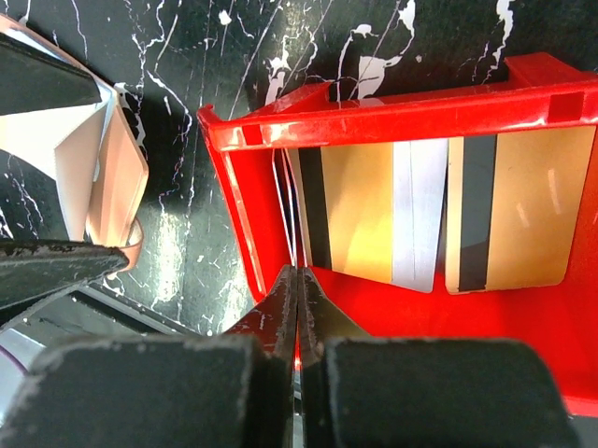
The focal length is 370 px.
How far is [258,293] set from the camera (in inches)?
8.37

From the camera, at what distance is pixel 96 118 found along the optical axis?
0.714 feet

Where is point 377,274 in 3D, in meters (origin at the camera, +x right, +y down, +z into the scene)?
(0.040, 0.025, 0.196)

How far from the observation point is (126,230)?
0.720 feet

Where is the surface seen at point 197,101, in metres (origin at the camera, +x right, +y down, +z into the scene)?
(-0.062, -0.074, 0.214)

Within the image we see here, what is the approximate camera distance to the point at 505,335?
0.162m

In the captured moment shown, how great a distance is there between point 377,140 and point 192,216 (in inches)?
7.24

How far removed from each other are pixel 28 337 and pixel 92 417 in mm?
548

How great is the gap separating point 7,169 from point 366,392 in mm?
382

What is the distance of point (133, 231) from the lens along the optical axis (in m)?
0.220

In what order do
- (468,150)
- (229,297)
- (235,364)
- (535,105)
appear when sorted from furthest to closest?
(229,297)
(468,150)
(535,105)
(235,364)

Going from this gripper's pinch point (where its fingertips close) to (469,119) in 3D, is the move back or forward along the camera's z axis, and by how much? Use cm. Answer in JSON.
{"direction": "back", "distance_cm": 5.1}

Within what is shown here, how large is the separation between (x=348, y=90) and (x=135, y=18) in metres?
0.126

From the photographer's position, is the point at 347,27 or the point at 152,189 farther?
the point at 152,189

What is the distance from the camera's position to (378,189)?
17.1 cm

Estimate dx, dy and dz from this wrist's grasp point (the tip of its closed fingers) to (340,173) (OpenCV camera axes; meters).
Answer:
(0.020, -0.046, 0.027)

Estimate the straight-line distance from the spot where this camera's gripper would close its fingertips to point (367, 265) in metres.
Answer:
0.059

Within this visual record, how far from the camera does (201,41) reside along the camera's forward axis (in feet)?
0.639

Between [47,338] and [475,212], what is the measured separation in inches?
19.42

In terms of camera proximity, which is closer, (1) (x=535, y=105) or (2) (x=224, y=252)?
(1) (x=535, y=105)

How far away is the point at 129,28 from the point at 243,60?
0.238 feet

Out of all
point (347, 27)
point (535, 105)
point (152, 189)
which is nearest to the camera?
point (535, 105)

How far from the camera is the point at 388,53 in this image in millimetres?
168

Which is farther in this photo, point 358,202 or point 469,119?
point 358,202

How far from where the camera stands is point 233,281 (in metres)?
0.281

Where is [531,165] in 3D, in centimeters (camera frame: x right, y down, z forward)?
(9.2, -2.5, 14.6)

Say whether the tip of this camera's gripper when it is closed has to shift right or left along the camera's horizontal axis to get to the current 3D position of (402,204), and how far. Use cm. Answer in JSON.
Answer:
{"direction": "right", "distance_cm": 4.8}
